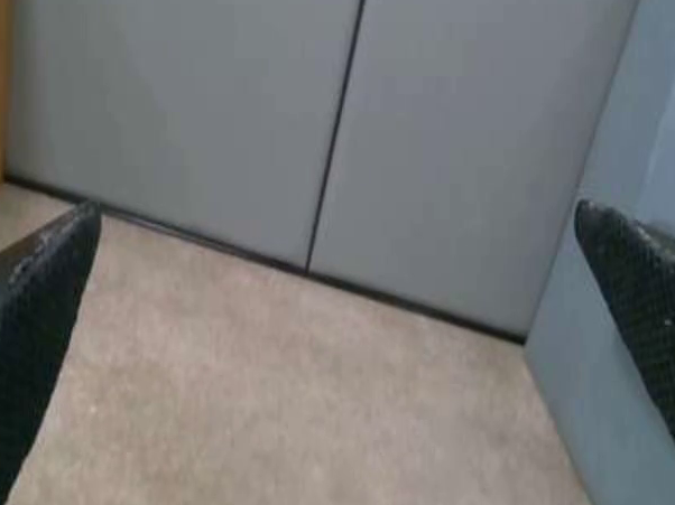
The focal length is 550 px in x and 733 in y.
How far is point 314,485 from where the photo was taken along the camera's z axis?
2.046ft

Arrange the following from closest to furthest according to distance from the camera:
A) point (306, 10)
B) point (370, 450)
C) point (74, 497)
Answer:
point (74, 497), point (370, 450), point (306, 10)

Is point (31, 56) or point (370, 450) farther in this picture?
point (31, 56)

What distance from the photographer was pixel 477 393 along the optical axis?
0.88 metres

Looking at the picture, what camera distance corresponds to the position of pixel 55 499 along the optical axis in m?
0.52

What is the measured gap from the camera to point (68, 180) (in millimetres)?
915

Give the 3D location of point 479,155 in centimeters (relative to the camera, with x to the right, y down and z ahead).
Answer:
(22.5, -11.9, 89.6)

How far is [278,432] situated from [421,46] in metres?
0.48

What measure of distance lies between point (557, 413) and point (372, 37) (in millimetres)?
498

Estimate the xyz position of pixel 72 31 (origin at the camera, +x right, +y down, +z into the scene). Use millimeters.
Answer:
(-433, -269, 832)

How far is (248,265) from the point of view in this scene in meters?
0.93

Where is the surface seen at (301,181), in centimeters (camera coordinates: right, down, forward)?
(-6.4, -9.0, 91.3)

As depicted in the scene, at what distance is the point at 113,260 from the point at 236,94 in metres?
0.28

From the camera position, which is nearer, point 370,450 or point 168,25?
point 370,450

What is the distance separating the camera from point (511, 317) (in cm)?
98.8

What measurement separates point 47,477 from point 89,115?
504mm

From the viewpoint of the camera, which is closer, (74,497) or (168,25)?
(74,497)

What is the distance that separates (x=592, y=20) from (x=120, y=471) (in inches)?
31.03

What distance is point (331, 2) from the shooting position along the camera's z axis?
820 mm

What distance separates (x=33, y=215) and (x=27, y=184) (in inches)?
2.89

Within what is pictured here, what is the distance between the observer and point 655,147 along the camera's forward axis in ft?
2.41

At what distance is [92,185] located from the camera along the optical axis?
0.92 m

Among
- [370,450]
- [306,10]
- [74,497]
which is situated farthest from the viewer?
[306,10]
